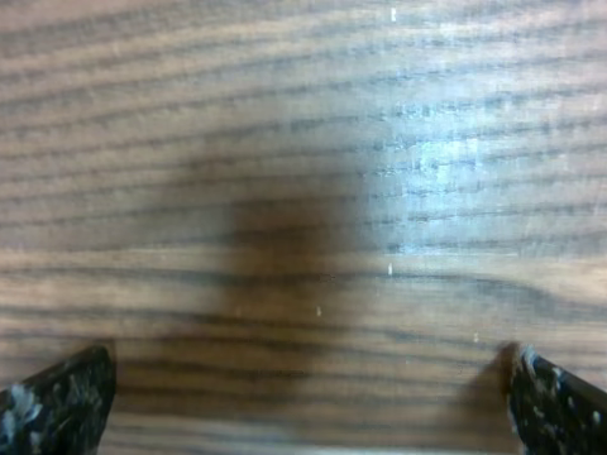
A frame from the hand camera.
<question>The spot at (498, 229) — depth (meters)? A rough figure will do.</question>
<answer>0.09 metres</answer>
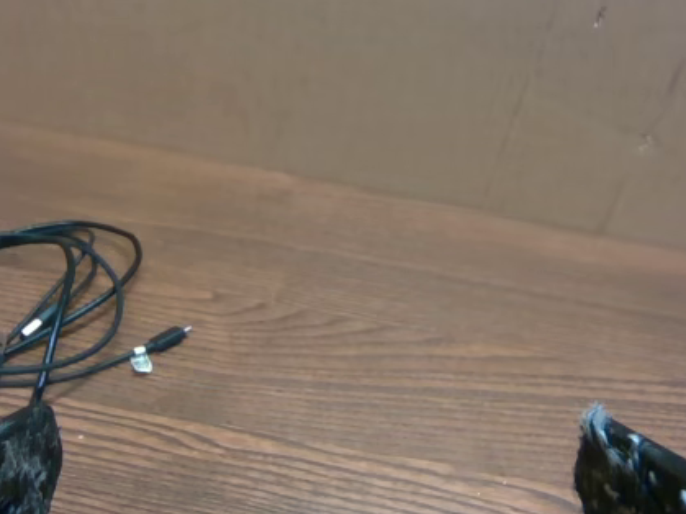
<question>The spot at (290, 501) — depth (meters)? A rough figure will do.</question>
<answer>0.27 metres</answer>
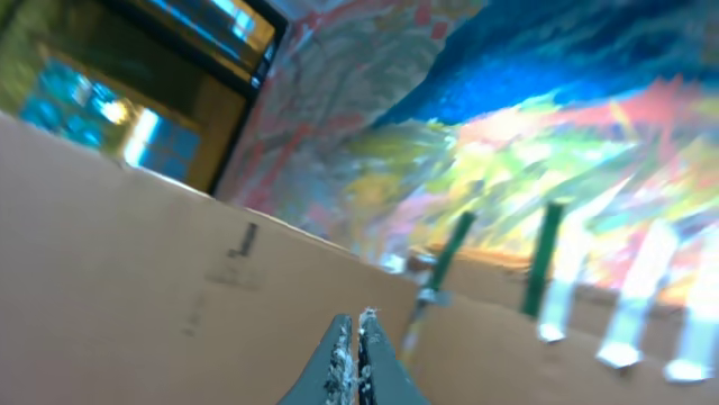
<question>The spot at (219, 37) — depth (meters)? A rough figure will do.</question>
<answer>2.50 metres</answer>
